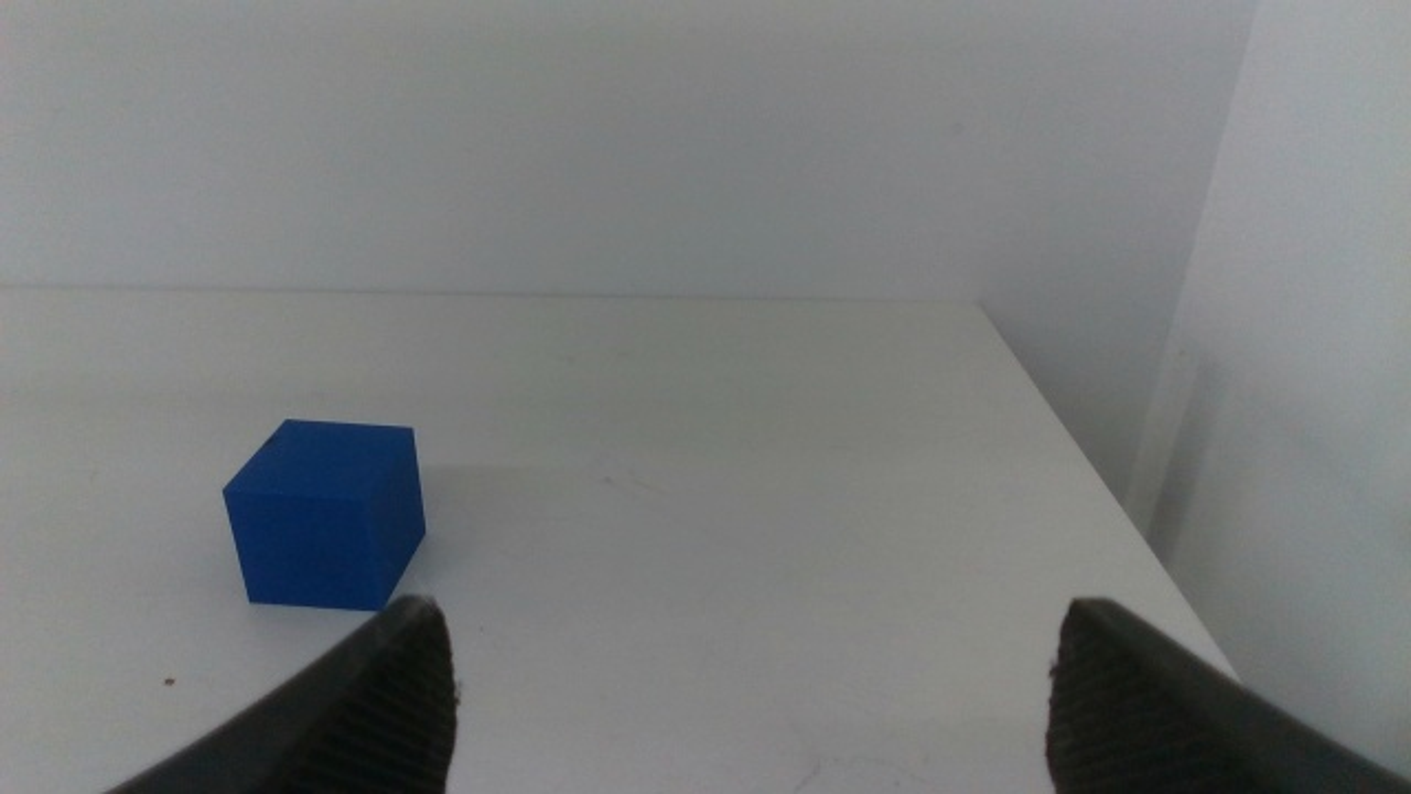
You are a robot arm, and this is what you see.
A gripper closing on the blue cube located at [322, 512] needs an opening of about 3.0 inches.
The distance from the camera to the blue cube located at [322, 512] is 13.8 inches.
